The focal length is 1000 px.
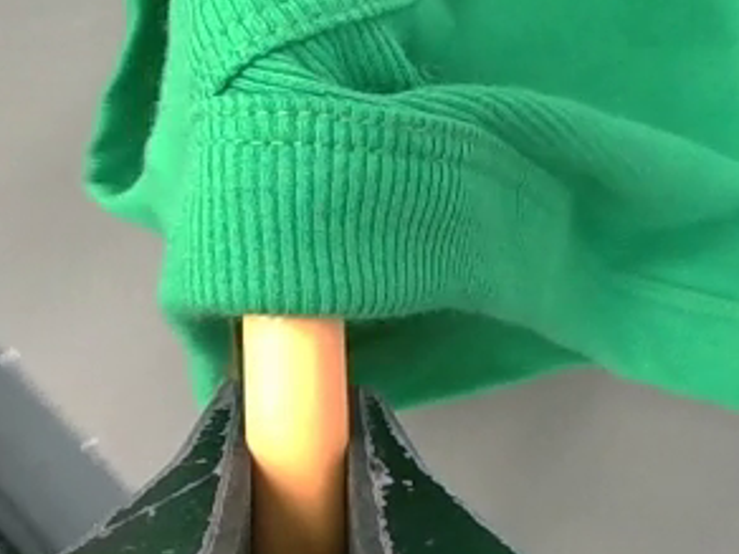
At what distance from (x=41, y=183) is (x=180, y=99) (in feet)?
0.653

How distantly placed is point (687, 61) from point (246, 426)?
6.44 inches

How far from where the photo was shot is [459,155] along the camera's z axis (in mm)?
129

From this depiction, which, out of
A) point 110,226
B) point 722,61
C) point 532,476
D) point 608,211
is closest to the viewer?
point 608,211

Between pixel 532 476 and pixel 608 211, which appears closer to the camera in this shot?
pixel 608 211

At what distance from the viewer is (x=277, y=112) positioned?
0.112 metres

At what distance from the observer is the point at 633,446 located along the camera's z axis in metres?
0.257

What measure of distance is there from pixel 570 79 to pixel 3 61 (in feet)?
0.606

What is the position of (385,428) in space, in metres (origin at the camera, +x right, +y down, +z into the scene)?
(0.002, 0.019, 0.122)

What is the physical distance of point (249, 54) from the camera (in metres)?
0.114

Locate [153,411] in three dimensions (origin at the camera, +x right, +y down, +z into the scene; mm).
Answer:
(-62, 39, 284)

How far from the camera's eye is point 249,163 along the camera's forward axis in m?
0.112

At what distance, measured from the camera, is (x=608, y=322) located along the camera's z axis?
22.9 cm

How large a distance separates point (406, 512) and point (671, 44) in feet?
0.569

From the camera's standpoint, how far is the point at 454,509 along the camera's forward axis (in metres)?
0.097

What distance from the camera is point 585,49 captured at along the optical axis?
0.241 m

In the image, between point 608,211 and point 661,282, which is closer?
point 608,211

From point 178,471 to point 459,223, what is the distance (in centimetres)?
5.0

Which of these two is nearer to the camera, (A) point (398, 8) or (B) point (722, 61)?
(A) point (398, 8)

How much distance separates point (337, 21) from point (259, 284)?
3.3cm

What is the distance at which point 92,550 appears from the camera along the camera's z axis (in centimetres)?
8.5

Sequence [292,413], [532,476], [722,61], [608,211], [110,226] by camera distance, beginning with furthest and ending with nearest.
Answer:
[110,226] → [532,476] → [722,61] → [608,211] → [292,413]

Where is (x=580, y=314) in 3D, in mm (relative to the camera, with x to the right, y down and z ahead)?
(44, 8, 212)
